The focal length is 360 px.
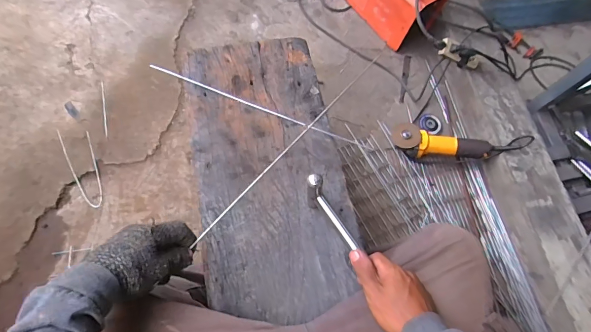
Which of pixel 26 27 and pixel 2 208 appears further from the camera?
pixel 26 27

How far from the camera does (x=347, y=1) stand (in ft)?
4.228

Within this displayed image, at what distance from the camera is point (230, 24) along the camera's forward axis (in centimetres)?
122.6

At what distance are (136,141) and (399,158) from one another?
0.786m

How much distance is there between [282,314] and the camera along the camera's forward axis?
0.523m

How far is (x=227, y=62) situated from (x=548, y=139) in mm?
1219

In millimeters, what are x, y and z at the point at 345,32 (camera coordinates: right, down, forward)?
(177, -472, 1255)

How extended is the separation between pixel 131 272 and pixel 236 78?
15.95 inches

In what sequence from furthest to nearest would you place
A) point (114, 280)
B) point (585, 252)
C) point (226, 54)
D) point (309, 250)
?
point (585, 252) > point (226, 54) > point (309, 250) > point (114, 280)

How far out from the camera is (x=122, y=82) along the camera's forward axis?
1130 mm

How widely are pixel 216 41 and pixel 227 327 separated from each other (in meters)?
0.999

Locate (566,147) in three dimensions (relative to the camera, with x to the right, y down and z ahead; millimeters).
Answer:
(909, -64, 1197)

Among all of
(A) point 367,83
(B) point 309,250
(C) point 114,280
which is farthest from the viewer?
(A) point 367,83

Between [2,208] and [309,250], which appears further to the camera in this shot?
[2,208]

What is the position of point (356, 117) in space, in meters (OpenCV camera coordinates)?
(0.195, -0.155, 1.146)

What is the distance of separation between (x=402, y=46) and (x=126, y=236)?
1076mm

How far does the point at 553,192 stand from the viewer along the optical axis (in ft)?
3.210

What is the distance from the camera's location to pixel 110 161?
1.025 m

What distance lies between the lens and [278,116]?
0.649 m

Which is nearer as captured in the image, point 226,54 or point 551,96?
point 226,54

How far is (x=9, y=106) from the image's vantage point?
1.069m

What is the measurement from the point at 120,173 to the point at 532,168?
1.158 m

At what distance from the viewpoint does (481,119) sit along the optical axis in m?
1.069
